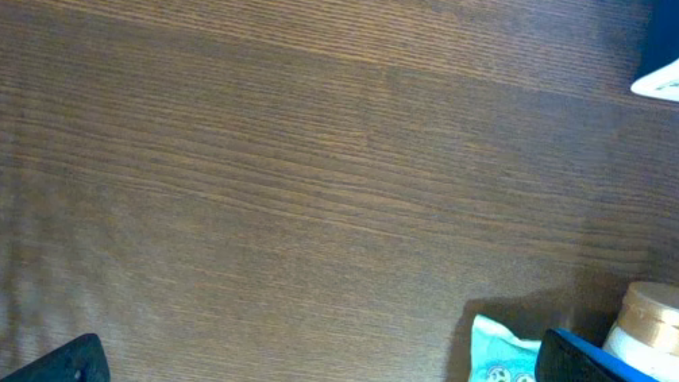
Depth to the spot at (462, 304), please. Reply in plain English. 11.5 in or so.
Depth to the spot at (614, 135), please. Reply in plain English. 11.2 in or so.
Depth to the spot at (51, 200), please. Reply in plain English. 11.0 in or so.
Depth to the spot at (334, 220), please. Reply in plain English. 11.2 in or so.
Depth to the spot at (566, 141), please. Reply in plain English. 11.2 in or so.
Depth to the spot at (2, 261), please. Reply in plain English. 11.1 in or so.
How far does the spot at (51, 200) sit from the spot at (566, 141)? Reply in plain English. 13.2 in or so.
